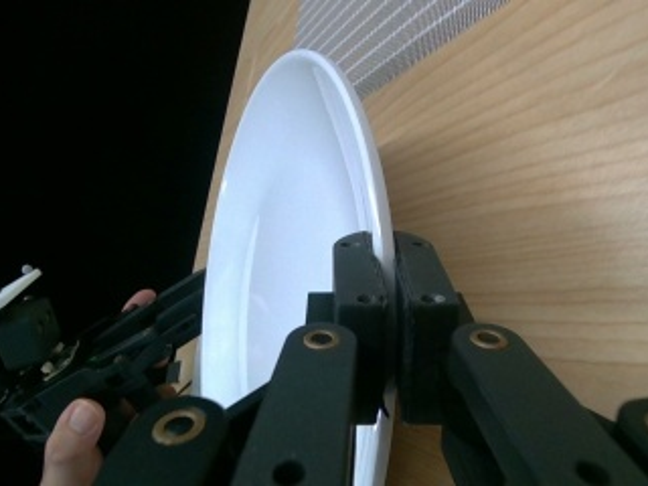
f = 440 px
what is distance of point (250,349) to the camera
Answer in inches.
I'd say 9.5 in.
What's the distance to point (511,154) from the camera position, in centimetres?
It's roughly 13.5 cm from the lens.
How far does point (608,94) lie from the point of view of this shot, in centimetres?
Roughly 11.0 cm.
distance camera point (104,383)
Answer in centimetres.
The camera is 24.5 cm from point (104,383).
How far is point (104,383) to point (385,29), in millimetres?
I get 240 mm.
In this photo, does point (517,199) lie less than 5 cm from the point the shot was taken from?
Nope.
